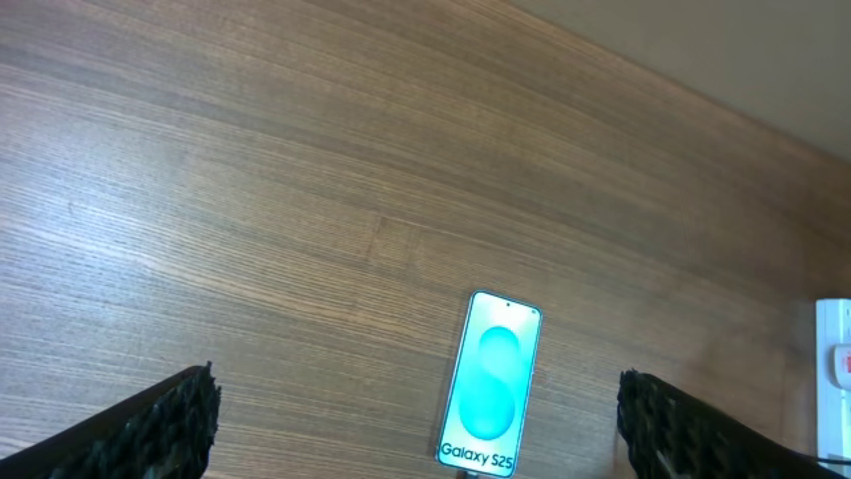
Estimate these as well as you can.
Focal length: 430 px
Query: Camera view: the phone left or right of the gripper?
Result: Looks like right.
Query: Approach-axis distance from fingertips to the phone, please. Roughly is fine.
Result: Roughly 9in.
